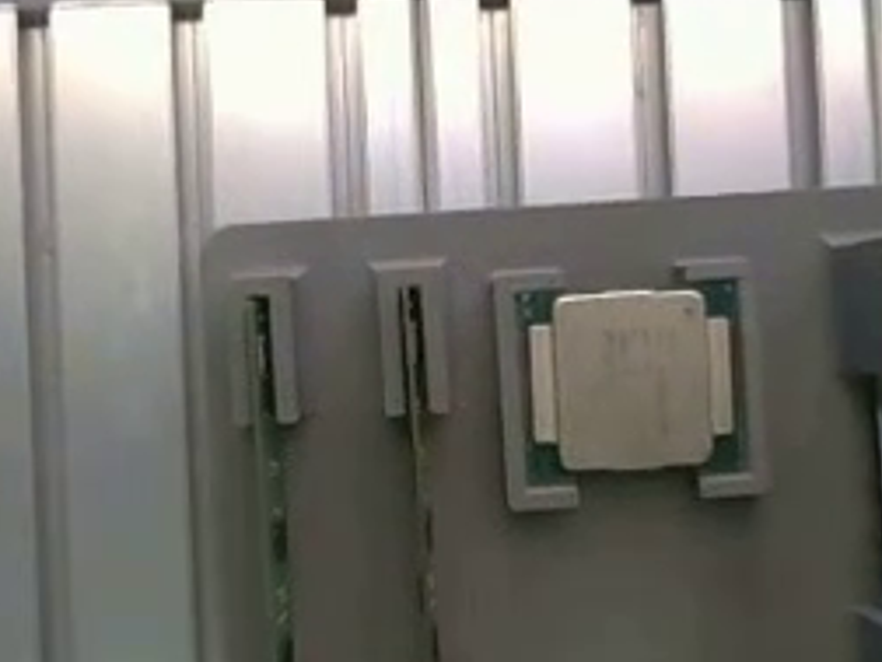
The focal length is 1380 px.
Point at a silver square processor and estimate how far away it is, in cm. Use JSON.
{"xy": [628, 348], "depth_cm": 33.6}
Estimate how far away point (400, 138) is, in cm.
35.9
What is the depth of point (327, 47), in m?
0.361
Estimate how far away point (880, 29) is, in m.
0.364
